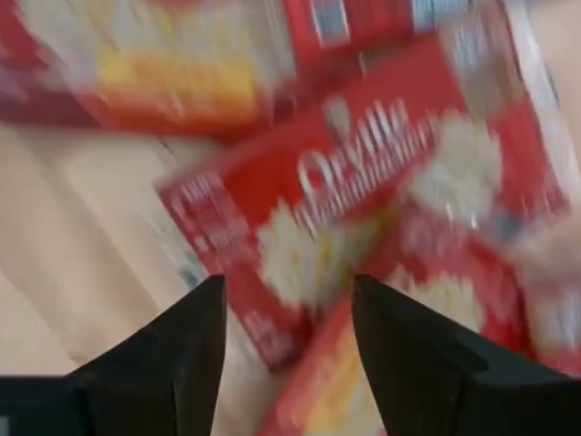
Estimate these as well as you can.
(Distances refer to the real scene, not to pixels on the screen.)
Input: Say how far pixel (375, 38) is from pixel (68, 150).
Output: 0.144 m.
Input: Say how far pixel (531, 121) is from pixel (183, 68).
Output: 0.157 m.
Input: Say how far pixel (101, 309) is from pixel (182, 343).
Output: 0.139 m.
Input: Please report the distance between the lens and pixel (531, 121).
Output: 0.194 m.
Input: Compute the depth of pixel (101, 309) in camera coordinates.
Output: 0.184 m.
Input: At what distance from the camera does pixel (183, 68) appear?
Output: 0.173 m.
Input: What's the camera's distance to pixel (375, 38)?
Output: 0.183 m.
